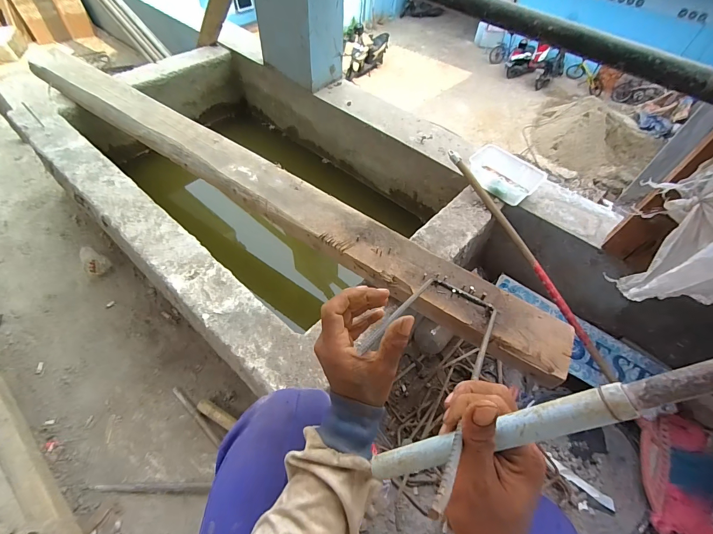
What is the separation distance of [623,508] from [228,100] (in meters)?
1.675

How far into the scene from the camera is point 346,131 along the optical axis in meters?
1.080

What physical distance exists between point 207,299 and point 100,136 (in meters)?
0.832

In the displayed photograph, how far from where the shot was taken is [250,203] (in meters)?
0.763

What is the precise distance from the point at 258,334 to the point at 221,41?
3.882 ft

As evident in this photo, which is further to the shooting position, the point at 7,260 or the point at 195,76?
the point at 195,76

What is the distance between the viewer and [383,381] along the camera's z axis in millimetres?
339

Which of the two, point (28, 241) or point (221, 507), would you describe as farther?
point (28, 241)

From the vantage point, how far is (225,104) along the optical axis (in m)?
1.355

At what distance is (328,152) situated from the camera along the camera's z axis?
119.7 cm

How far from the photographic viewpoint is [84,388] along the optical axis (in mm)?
821

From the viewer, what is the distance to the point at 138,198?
792 mm

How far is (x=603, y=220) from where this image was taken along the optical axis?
2.654 ft

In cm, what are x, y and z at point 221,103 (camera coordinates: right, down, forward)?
(-52.3, -63.6, 133.0)

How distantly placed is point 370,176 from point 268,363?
2.461ft

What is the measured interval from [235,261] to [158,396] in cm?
40.4

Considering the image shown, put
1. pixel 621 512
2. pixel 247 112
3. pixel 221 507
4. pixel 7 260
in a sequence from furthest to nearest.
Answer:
pixel 247 112, pixel 7 260, pixel 621 512, pixel 221 507

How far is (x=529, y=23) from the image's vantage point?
0.655 m

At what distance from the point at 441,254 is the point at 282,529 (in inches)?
22.15

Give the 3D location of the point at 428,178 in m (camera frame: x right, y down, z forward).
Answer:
(0.205, -0.253, 0.980)

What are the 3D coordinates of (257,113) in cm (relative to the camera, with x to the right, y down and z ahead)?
(-39.5, -61.1, 136.2)

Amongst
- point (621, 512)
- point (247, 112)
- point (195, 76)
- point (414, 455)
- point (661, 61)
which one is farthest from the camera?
point (247, 112)

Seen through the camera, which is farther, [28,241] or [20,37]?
[20,37]
